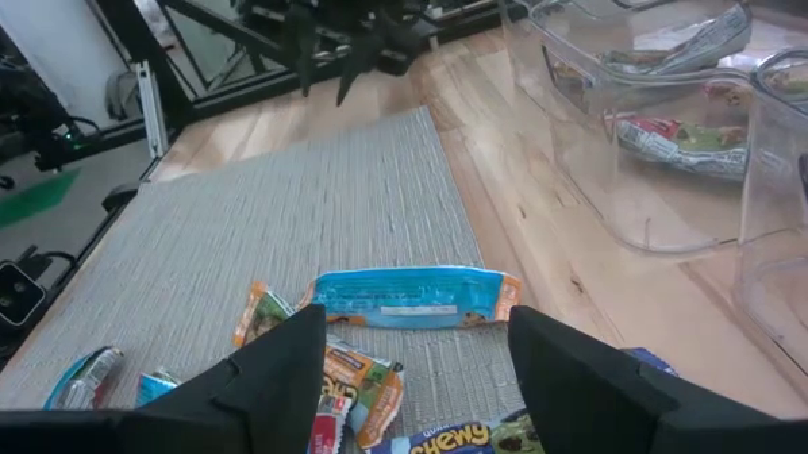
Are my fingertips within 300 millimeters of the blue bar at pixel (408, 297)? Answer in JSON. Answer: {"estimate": true}
